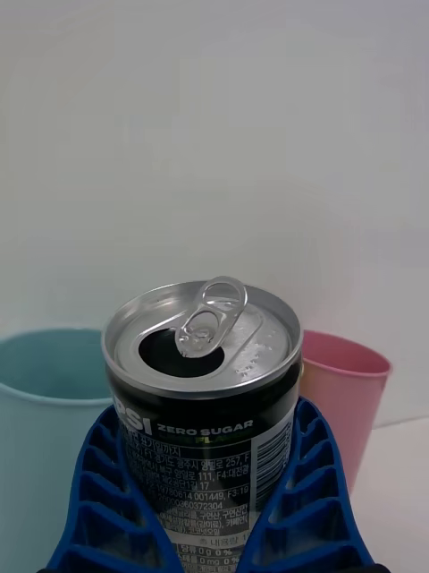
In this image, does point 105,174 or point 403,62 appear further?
point 403,62

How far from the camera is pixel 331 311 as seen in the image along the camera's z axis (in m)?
0.583

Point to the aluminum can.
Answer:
[204, 395]

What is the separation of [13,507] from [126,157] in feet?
1.129

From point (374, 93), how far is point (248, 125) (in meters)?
0.224

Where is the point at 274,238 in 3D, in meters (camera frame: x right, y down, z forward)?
(0.087, -0.070, 0.498)

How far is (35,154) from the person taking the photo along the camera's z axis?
354 mm

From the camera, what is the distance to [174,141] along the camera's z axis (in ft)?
1.345

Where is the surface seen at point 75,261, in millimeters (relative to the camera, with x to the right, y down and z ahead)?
(-153, -29, 389)

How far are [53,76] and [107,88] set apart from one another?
0.174 ft

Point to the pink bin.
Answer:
[344,402]

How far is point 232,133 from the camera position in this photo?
1.436ft

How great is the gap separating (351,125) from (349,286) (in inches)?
9.74

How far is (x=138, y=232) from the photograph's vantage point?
1.350 feet

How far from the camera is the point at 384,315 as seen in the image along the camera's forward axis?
650 millimetres

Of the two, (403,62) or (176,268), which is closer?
(176,268)

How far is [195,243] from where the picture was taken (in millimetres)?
446

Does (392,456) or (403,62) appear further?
(392,456)

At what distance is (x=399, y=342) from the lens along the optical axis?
69.3 cm
